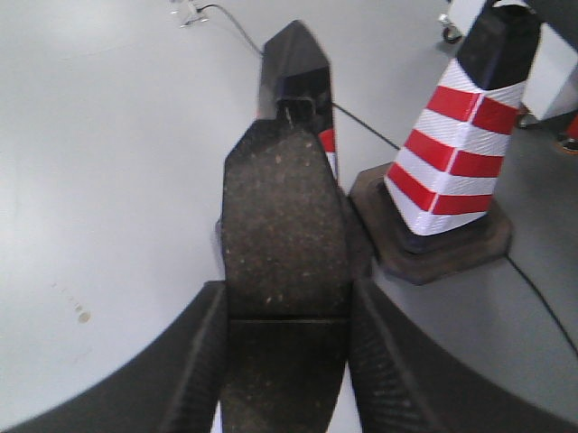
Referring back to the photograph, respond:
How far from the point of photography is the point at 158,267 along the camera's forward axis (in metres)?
1.180

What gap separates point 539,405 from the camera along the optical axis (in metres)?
0.981

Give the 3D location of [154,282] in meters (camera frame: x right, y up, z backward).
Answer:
(-0.343, -0.213, -1.155)

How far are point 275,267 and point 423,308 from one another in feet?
3.568

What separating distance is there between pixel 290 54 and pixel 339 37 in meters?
1.142

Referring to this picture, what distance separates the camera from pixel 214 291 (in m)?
0.115

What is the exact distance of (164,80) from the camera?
62.62 inches

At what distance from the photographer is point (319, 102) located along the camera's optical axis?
725mm

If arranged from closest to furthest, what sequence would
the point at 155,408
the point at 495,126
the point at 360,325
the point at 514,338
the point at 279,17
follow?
the point at 155,408 < the point at 360,325 < the point at 495,126 < the point at 514,338 < the point at 279,17

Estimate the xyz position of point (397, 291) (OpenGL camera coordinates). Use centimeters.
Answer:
(28.0, -23.4, -114.3)

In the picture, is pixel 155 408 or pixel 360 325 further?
pixel 360 325

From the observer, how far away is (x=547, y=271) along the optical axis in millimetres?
1172

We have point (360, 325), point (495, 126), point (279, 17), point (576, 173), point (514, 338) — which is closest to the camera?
point (360, 325)

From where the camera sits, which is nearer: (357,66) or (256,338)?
(256,338)

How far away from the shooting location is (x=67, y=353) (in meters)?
1.058

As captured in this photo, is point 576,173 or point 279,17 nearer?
point 576,173

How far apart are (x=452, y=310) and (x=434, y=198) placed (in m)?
0.302

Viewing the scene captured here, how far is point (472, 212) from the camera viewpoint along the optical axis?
1099 millimetres

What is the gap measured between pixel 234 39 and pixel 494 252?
1193mm

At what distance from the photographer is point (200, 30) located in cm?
175.1

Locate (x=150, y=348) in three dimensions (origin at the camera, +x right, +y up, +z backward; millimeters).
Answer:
(-27, -29, -89)

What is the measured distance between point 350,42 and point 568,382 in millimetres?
1286

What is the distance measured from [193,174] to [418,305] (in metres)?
0.738
